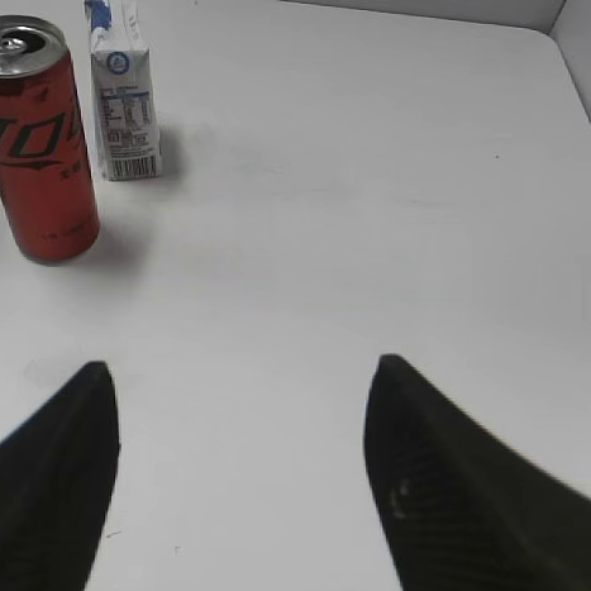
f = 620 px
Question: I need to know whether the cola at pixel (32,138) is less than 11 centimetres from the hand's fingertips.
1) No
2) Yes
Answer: 1

